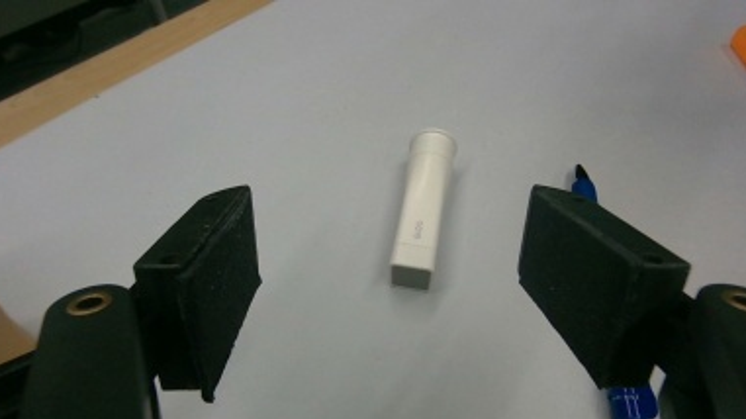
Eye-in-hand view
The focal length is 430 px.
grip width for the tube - 2 cm
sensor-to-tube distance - 20 cm
